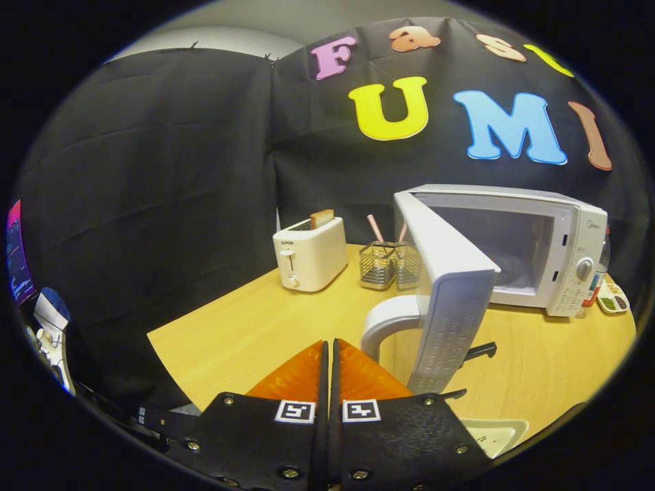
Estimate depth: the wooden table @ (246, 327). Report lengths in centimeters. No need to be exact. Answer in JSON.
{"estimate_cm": 41}
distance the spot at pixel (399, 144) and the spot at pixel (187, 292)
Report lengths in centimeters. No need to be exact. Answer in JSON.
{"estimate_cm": 102}
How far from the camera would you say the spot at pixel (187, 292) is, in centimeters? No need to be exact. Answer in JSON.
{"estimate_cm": 74}
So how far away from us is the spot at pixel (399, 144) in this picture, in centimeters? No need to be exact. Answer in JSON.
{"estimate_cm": 68}
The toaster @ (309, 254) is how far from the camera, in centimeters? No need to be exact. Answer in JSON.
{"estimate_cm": 50}
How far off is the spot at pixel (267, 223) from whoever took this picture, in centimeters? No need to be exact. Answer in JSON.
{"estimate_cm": 102}
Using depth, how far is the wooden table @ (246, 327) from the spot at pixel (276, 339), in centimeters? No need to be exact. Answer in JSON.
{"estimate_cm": 9}
